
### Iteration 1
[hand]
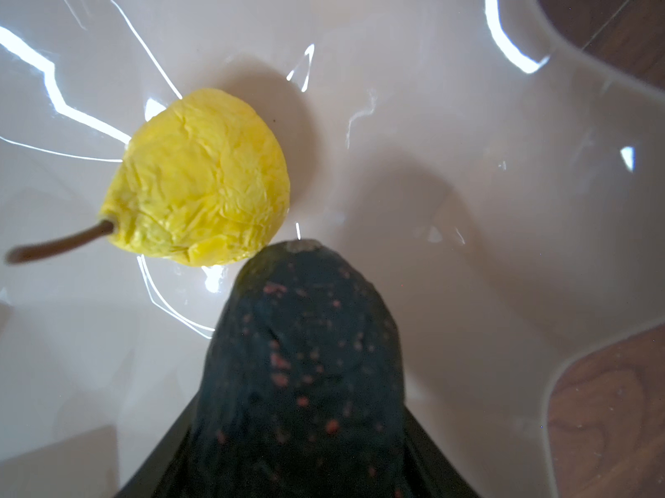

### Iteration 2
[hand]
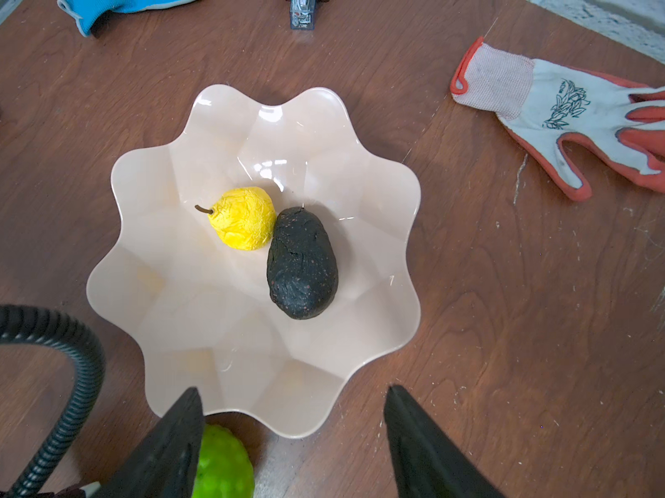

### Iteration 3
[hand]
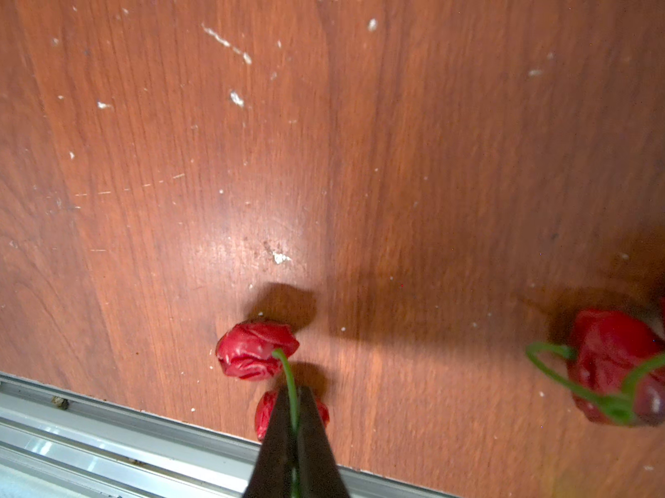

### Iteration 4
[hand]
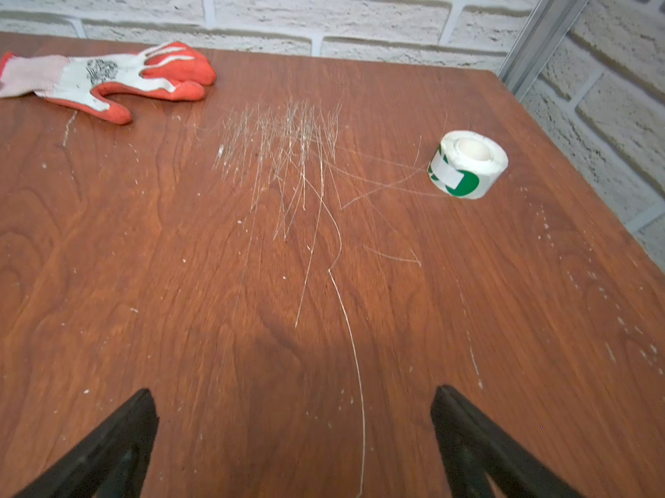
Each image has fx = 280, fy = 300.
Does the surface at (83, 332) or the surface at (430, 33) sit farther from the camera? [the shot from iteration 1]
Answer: The surface at (83, 332) is more distant.
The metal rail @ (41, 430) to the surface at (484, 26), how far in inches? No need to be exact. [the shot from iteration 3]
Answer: Just about 14 inches.
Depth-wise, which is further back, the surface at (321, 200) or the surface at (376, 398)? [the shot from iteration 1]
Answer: The surface at (321, 200) is farther.
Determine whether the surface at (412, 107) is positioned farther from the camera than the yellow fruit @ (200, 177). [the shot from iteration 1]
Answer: yes
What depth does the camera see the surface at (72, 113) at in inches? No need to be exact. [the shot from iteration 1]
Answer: Looks like 4 inches.
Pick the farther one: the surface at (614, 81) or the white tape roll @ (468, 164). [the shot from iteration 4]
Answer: The surface at (614, 81) is further.
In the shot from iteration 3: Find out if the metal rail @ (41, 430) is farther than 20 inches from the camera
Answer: no
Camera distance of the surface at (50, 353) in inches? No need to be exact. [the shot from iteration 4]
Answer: Around 5 inches.
